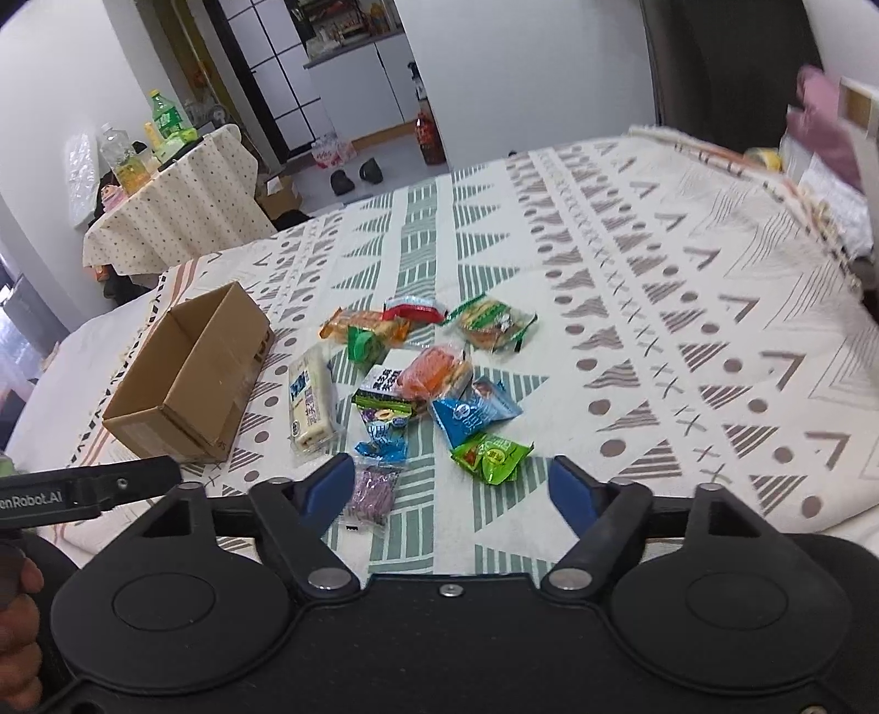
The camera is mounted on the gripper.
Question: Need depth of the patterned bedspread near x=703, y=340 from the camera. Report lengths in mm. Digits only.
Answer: 308

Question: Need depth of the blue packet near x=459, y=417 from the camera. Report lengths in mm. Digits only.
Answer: 310

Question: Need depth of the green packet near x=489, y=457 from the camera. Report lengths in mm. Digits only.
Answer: 278

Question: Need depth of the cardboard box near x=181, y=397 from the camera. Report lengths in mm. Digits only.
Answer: 334

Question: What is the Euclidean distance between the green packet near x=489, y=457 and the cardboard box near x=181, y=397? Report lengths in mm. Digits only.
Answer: 294

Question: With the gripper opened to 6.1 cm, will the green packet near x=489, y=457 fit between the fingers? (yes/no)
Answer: Yes

